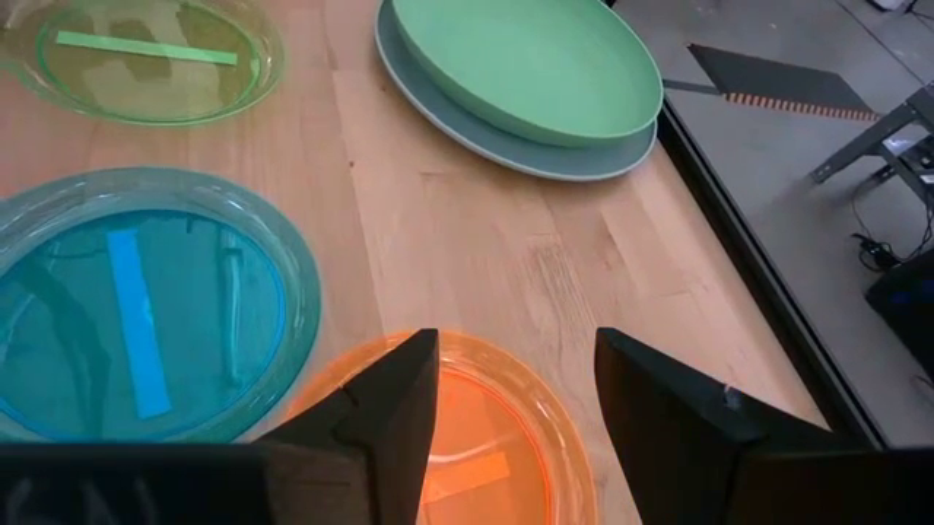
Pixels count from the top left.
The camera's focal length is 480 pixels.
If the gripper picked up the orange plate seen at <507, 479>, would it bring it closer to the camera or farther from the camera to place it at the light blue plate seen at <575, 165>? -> farther
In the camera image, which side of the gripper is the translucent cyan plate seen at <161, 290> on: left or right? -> left
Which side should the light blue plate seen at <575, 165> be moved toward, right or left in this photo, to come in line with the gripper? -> left
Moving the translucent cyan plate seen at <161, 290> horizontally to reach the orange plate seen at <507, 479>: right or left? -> right
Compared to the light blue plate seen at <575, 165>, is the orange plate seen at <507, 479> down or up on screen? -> down
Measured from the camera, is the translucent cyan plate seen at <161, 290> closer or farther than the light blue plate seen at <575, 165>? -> closer
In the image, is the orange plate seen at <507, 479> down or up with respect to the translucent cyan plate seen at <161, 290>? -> down
